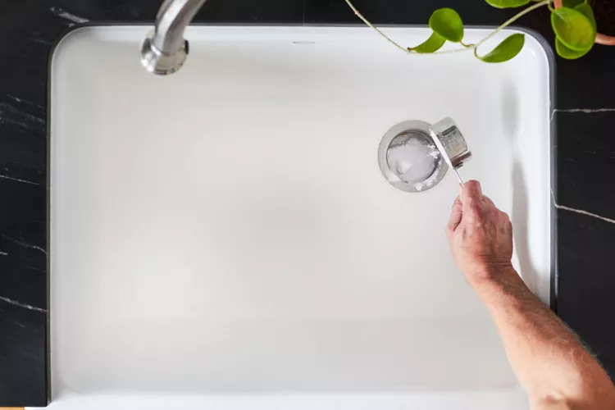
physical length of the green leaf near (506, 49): 0.060 meters
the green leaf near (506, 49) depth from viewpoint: 1.048 meters
